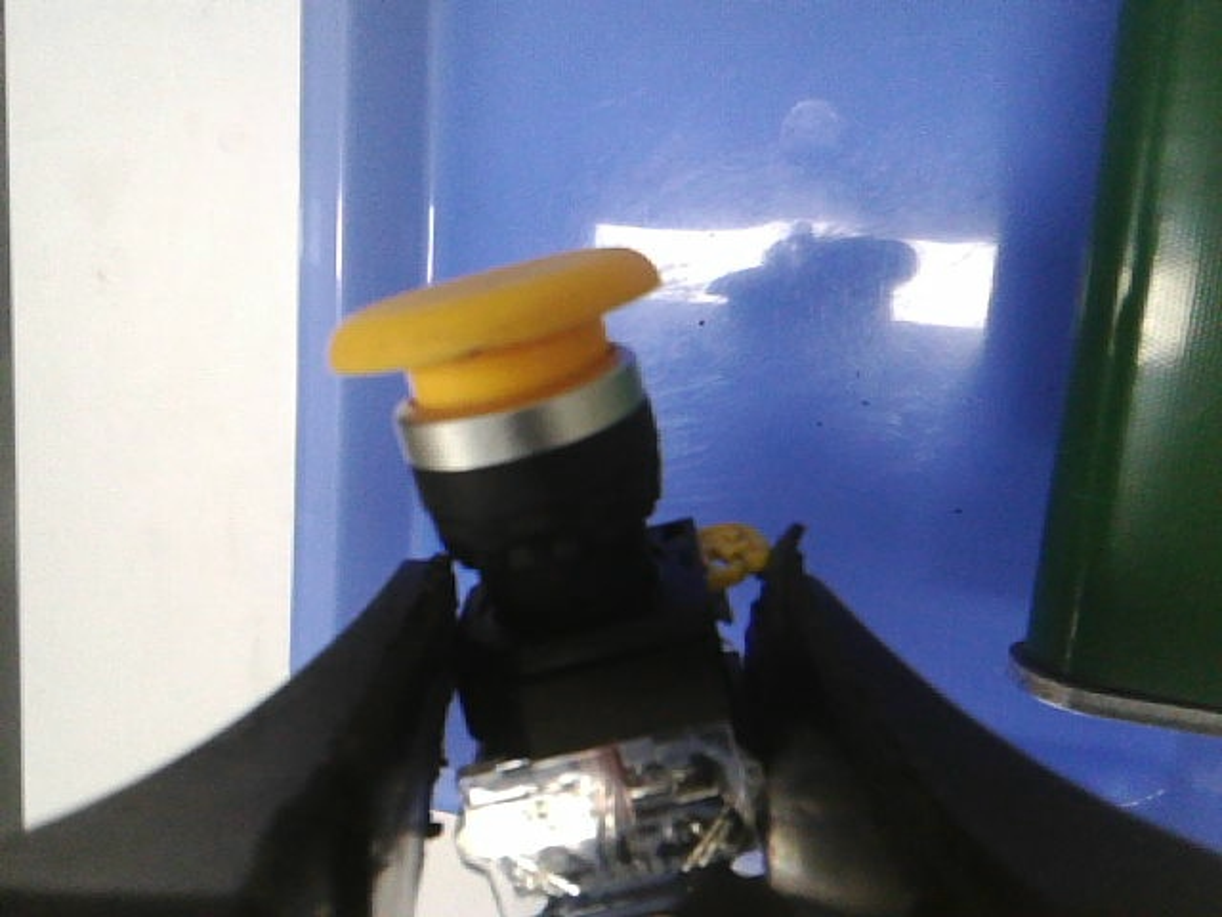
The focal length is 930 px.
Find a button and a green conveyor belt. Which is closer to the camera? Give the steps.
Button: at (545, 554), depth ≈ 10.7 cm
Green conveyor belt: at (1127, 344), depth ≈ 17.9 cm
Depths: 10.7 < 17.9
Closer to the camera: button
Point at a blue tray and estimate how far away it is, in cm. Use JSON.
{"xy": [764, 172], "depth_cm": 25.2}
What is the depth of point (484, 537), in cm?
10.7
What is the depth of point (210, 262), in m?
0.310
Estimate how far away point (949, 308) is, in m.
0.244
